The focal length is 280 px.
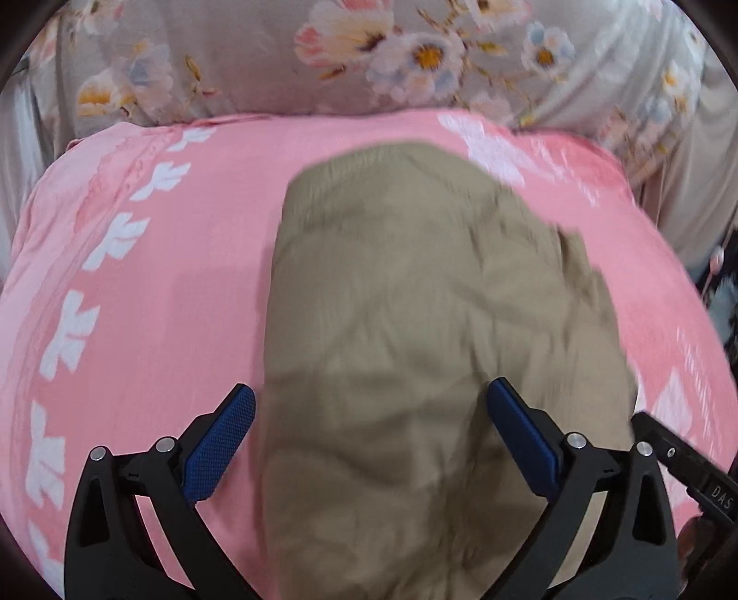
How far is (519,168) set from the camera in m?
0.436

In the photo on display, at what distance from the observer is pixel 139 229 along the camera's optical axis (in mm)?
281

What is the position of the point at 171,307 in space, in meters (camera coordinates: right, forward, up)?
(-0.182, 0.216, -0.008)

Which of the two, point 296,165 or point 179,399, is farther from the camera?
point 296,165

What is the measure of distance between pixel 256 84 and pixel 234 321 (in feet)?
1.669

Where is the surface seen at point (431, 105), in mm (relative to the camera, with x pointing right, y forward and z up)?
(149, 544, 455)

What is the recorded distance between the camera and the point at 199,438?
0.230 ft

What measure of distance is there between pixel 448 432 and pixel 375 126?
51.0 centimetres

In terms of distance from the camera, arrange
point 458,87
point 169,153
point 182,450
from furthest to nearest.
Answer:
1. point 458,87
2. point 169,153
3. point 182,450

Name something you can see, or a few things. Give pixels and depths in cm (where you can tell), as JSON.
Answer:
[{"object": "grey floral sheet", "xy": [230, 60]}, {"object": "pink blanket", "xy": [161, 300], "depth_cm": 22.0}, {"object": "khaki padded jacket", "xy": [414, 300]}]

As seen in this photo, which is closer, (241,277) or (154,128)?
(241,277)

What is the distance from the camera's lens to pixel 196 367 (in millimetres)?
186

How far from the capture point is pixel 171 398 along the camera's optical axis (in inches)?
6.62

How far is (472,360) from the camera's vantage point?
107 mm

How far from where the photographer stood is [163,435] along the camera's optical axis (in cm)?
15.0

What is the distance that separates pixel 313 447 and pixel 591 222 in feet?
1.740

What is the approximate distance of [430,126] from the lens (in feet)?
1.660

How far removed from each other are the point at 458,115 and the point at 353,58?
0.923ft
